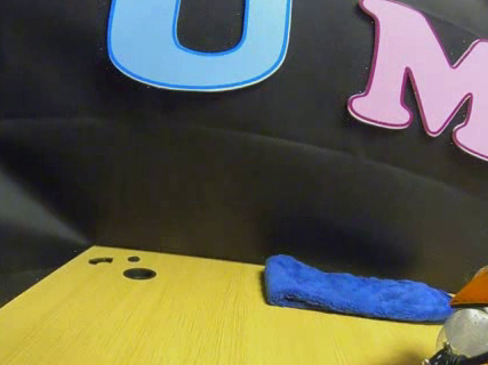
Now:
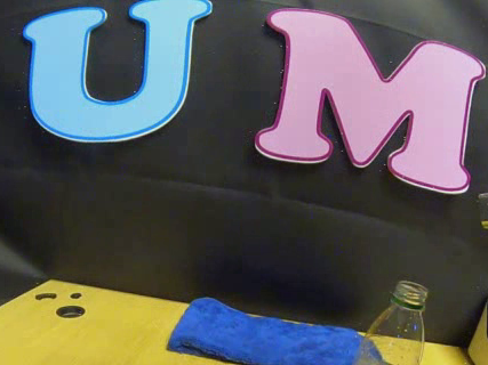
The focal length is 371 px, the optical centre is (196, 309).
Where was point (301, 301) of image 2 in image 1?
[371, 259]
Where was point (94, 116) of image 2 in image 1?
[186, 65]
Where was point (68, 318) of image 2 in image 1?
[141, 280]
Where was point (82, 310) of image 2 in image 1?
[152, 272]
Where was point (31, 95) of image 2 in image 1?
[109, 40]
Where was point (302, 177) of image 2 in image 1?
[384, 141]
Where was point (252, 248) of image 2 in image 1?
[332, 206]
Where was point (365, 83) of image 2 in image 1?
[437, 67]
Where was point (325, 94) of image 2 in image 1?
[407, 71]
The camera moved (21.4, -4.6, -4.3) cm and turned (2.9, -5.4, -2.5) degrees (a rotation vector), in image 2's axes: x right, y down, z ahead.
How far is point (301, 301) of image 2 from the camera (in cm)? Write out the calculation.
Match in image 1: (371, 259)
Lens distortion: too large to triangulate
Depth ≈ 67.9 cm
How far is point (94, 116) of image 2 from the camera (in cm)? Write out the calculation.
Match in image 1: (186, 65)
Lens distortion: too large to triangulate
Depth ≈ 52.9 cm
